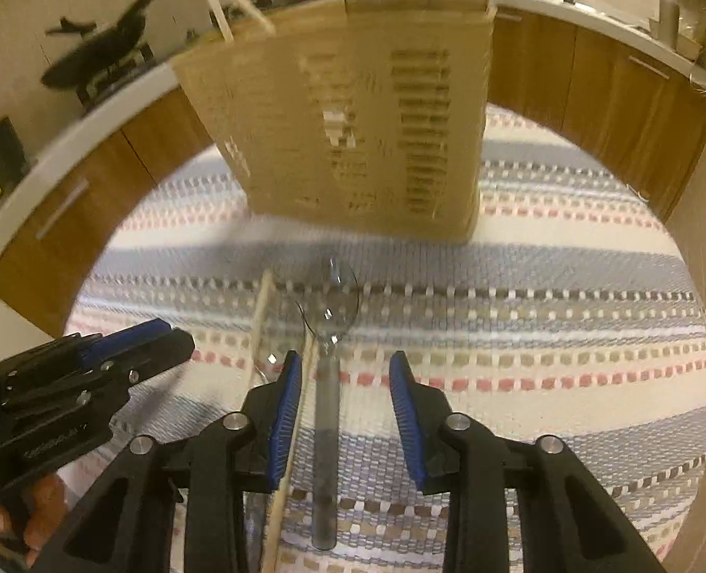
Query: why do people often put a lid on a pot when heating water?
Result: It traps the heat so the water boils faster.
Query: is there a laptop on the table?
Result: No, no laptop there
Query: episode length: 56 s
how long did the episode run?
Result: 56 s
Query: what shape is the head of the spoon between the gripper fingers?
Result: Oval
Query: What depth does the camera see the tan slotted basket seen at (359, 121) at? Roughly is fine.
Result: Roughly 0.14 metres
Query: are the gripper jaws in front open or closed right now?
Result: Open
